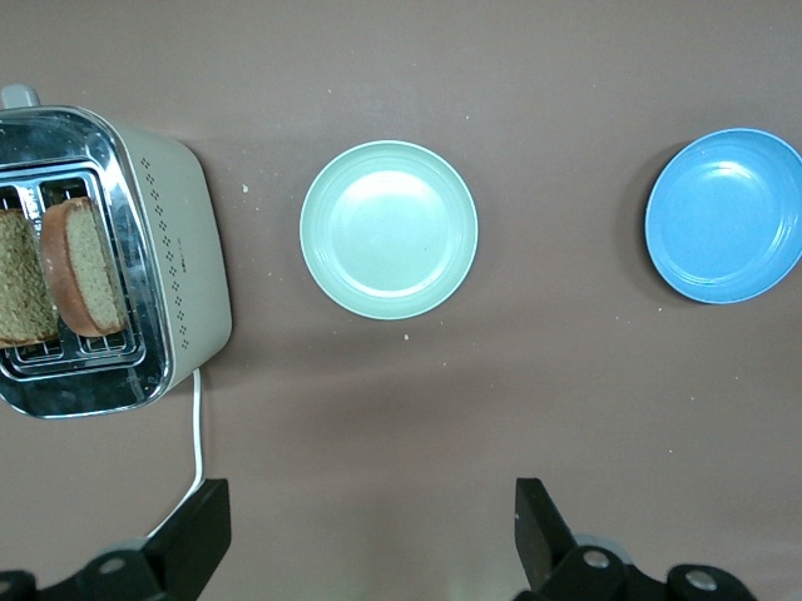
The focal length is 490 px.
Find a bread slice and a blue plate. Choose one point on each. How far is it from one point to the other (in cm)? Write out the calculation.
Bread slice: pixel (77, 262), depth ≈ 34.5 cm
Blue plate: pixel (724, 203), depth ≈ 56.5 cm
Offset in the image plane ≈ 61.7 cm
Depth offset = 56.5 - 34.5 = 22.0 cm
Total distance = √(offset in the image plane² + depth offset²) = √(61.7² + 22.0²) = 65.5 cm
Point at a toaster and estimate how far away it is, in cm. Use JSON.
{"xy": [63, 153], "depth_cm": 36.4}
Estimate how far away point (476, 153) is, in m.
0.55
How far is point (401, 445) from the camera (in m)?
0.61
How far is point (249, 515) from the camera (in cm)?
62.4
